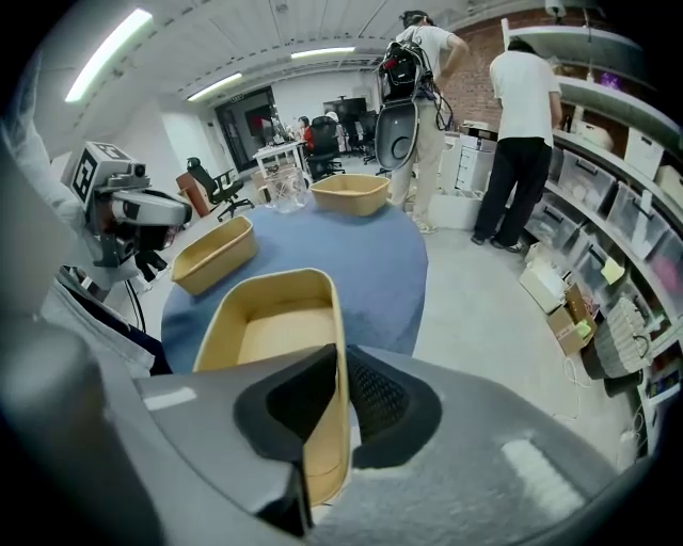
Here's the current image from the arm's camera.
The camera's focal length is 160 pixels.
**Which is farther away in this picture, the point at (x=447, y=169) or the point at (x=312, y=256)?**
That's the point at (x=447, y=169).

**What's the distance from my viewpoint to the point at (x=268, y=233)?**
312 millimeters or so.

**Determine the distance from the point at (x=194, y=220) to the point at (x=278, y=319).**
About 3903 millimeters.

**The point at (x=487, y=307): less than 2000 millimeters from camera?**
yep

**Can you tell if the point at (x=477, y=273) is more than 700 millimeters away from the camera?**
yep

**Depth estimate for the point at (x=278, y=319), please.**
Looks like 146 millimeters.

